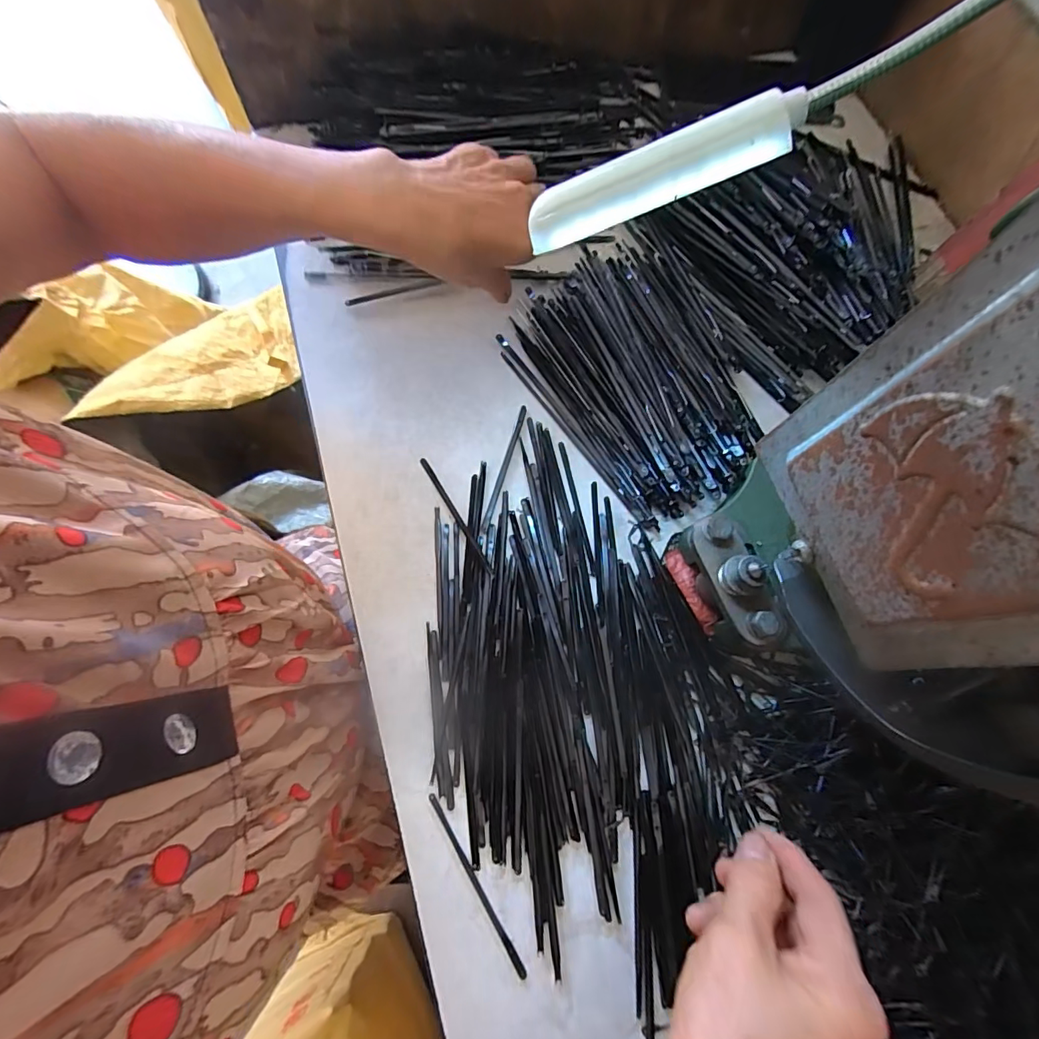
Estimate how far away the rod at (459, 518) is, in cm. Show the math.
Edges: (421, 459), (492, 574)
True size ≈ 9.2 cm
Size in the image = √((492 − 421)² + (574 − 459)²) = 135 px
Focal length ≈ 480 px
Distance from the camera = focal length × true size / size in the image = 480 × 9.2 / 135 = 32.7 cm
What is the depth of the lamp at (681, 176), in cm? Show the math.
Edges: (528, 230), (808, 109)
True size ≈ 9.8 cm
Size in the image = √((808 − 528)² + (230 − 109)²) = 305 px
Distance from the camera = focal length × true size / size in the image = 480 × 9.8 / 305 = 15.4 cm
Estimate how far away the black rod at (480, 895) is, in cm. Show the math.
Edges: (429, 794), (525, 980)
True size ≈ 11.4 cm
Size in the image = √((525 − 429)² + (980 − 794)²) = 209 px
Distance from the camera = focal length × true size / size in the image = 480 × 11.4 / 209 = 26.2 cm
